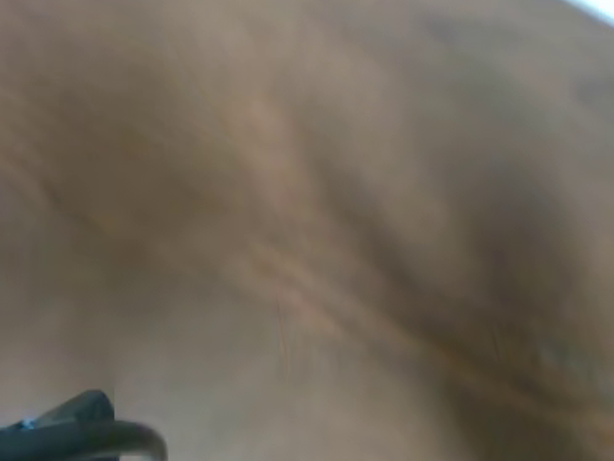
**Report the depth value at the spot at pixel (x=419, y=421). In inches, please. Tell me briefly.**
About 12.2 inches from the camera.

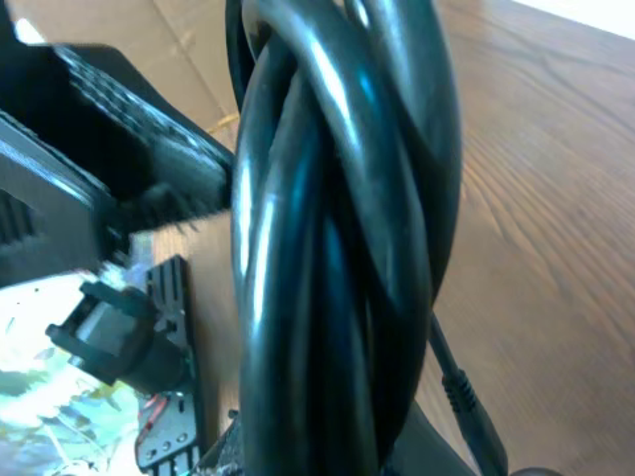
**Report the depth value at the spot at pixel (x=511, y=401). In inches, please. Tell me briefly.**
About 14.6 inches from the camera.

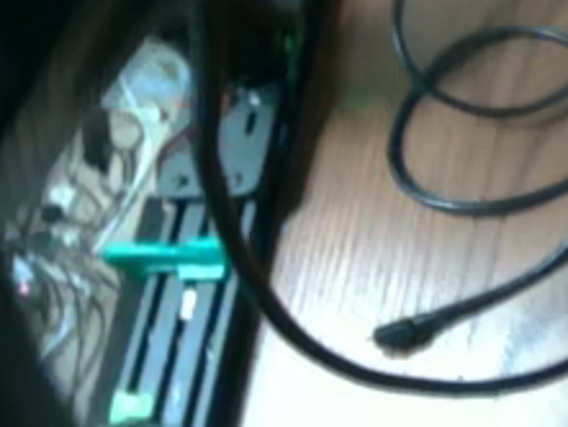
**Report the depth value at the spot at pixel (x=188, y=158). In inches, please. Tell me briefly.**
About 19.3 inches from the camera.

